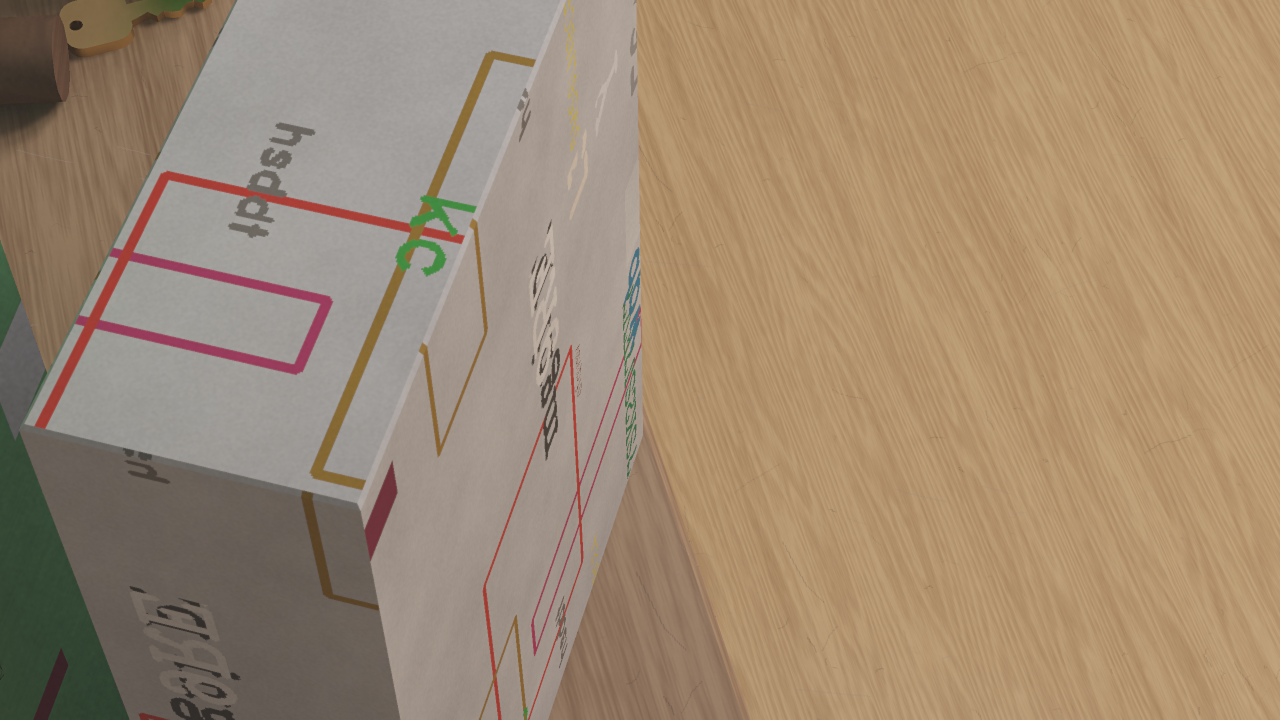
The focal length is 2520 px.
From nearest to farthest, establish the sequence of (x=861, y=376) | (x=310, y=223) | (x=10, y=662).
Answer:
(x=310, y=223) → (x=10, y=662) → (x=861, y=376)

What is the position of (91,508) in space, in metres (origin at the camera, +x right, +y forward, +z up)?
(-0.092, 0.425, -0.025)

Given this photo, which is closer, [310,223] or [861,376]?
[310,223]

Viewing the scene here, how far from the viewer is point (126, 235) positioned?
0.43 metres

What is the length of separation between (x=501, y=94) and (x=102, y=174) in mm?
295

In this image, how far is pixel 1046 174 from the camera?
1.49 metres

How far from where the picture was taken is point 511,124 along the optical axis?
1.459 feet

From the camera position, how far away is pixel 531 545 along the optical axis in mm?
544

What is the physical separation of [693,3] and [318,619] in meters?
1.17

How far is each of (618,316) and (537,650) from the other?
79 mm

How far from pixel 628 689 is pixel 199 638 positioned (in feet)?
0.60

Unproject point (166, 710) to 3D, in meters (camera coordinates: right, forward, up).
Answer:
(-0.091, 0.485, -0.067)

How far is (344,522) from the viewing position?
0.40 m

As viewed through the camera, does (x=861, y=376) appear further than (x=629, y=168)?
Yes

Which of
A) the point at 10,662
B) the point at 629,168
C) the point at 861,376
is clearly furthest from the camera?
the point at 861,376

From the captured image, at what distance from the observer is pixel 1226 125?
1510 millimetres

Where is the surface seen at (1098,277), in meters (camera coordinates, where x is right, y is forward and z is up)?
(0.263, 1.445, 0.047)

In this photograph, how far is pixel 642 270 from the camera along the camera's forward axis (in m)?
1.45

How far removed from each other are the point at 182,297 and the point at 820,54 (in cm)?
115.1

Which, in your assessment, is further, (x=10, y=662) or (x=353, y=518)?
(x=10, y=662)

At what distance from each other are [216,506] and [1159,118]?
1.18 metres

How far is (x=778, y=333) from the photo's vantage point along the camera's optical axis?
4.675 ft

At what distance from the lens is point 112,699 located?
1.876 feet
